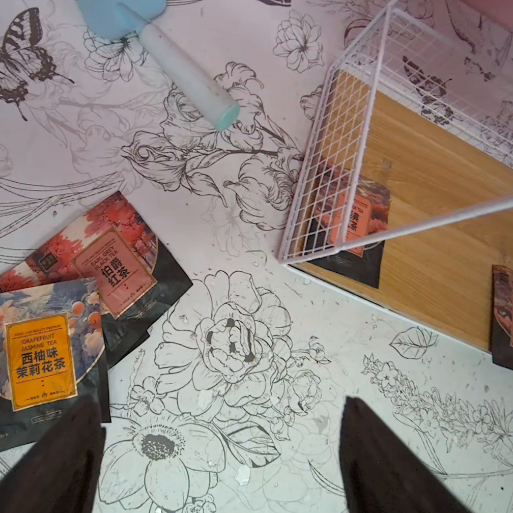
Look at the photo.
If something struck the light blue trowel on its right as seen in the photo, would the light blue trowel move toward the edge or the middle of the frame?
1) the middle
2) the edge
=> 2
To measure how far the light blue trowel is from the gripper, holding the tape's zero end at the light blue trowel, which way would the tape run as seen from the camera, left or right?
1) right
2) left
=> 1
